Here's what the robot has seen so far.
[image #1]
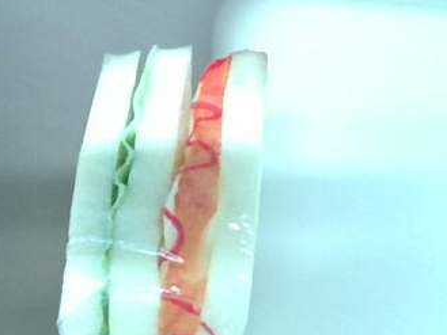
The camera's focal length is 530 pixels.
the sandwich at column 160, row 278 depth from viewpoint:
5.0 inches
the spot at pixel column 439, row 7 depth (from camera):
11.0 inches
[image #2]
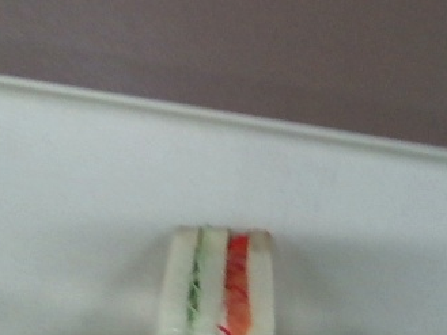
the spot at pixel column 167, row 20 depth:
10.2 inches
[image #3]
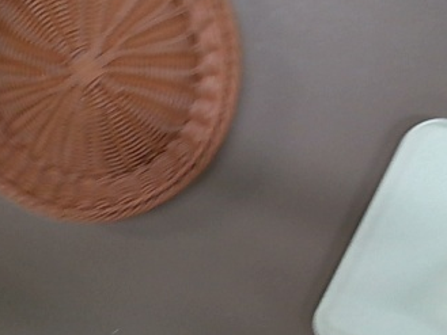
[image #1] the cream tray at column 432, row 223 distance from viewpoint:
11.7 inches
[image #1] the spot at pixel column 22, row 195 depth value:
10.4 inches
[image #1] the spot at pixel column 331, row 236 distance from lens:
11.4 inches
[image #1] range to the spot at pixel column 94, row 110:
5.9 inches
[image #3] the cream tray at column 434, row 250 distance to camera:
21.5 inches
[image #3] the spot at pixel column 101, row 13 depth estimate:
20.1 inches
